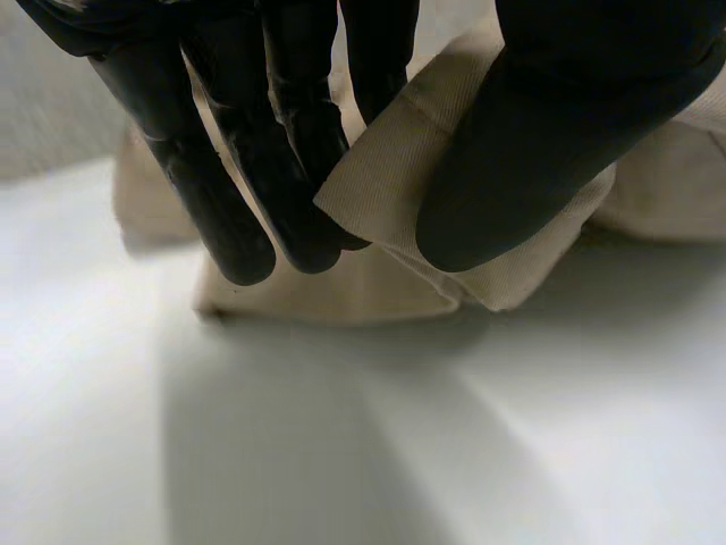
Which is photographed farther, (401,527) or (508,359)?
(508,359)

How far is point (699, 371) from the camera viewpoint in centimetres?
27.4

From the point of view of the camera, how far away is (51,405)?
0.934 feet

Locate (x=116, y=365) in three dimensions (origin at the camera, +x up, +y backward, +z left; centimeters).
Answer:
(-6.2, -30.9, 17.3)

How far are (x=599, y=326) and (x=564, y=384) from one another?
0.062m

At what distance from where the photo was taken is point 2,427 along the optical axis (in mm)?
273

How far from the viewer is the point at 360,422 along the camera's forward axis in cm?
26.0

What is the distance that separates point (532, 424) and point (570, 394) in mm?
34

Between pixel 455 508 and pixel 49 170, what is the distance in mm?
645

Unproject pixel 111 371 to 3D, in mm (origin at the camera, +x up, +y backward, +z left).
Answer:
(-66, -304, 174)

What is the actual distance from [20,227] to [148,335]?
26.9 centimetres

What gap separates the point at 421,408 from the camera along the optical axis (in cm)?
26.5

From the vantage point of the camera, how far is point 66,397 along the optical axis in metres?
0.289

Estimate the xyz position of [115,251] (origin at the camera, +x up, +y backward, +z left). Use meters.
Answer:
(0.024, -0.423, 0.238)

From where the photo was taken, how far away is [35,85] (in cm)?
54.5

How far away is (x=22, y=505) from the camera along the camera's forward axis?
0.769ft

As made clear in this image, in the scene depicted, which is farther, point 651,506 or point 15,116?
point 15,116

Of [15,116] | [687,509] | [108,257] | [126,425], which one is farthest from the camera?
[15,116]

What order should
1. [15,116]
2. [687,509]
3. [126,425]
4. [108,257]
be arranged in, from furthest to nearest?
[15,116], [108,257], [126,425], [687,509]

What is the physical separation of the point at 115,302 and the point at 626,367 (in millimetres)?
381

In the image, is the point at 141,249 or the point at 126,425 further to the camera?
the point at 141,249

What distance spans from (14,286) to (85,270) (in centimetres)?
5.8

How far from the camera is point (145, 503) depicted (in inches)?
9.09
